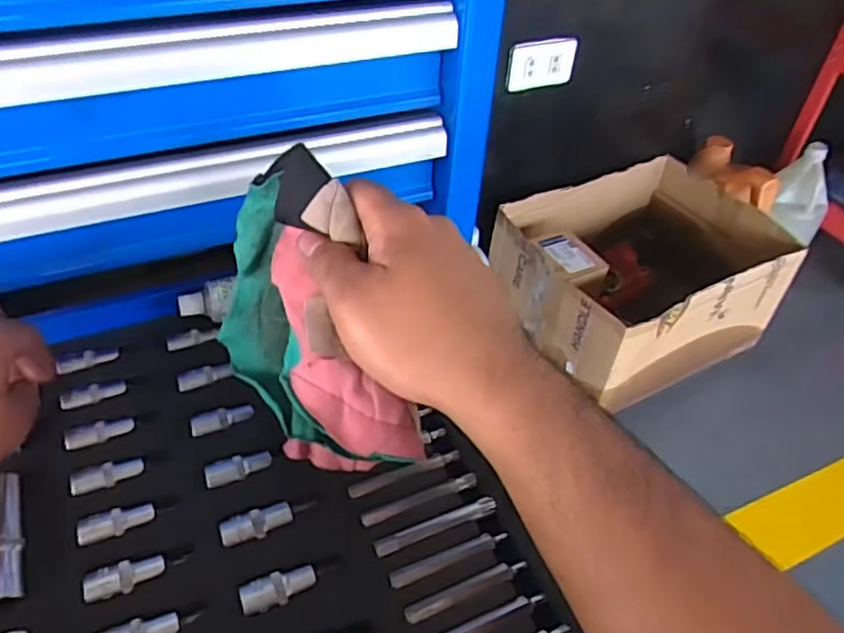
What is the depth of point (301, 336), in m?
0.301
